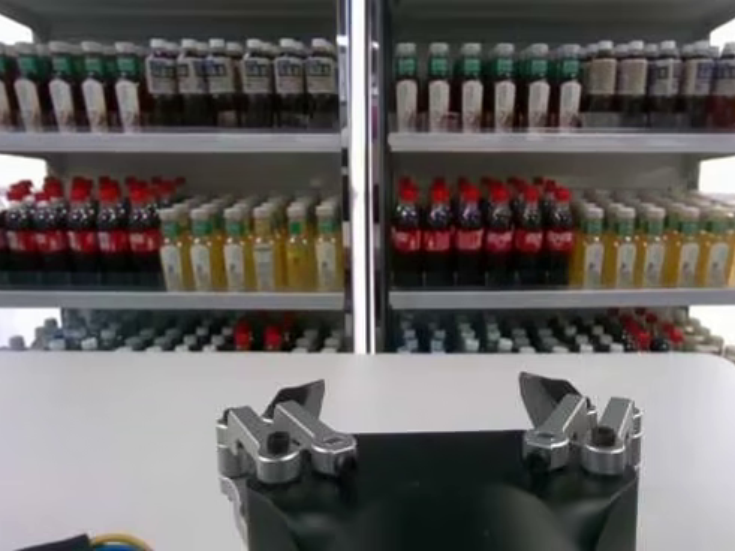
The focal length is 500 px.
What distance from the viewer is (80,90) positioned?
1.181 metres

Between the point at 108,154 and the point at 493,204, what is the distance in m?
1.109

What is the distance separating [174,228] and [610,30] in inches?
49.18

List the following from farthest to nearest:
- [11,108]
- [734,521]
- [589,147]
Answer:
[11,108] → [589,147] → [734,521]

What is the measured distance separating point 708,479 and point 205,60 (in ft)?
3.852

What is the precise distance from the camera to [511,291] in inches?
44.34

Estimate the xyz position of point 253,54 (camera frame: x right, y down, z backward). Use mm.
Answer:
(-249, -490, -1132)

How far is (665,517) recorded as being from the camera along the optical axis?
335mm

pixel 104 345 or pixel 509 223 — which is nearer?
pixel 509 223

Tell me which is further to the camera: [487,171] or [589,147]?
[487,171]

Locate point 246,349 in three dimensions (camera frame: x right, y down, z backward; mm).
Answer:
(-290, 180, -1230)

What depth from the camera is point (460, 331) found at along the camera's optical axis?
1254 millimetres

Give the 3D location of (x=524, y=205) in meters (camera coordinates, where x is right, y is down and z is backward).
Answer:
(0.363, -0.160, -1.117)

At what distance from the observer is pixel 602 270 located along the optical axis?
1129 millimetres

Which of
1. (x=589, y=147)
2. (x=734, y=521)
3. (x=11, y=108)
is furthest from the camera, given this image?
(x=11, y=108)

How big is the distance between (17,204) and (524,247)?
1.181 metres

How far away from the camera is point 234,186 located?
148.3cm

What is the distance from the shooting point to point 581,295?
1105 millimetres

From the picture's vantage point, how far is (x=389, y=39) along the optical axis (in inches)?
43.48

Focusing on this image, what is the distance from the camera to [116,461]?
16.98 inches

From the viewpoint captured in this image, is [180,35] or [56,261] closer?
[56,261]

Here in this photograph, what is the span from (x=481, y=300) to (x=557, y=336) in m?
0.298

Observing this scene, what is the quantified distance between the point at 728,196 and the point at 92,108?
68.27 inches
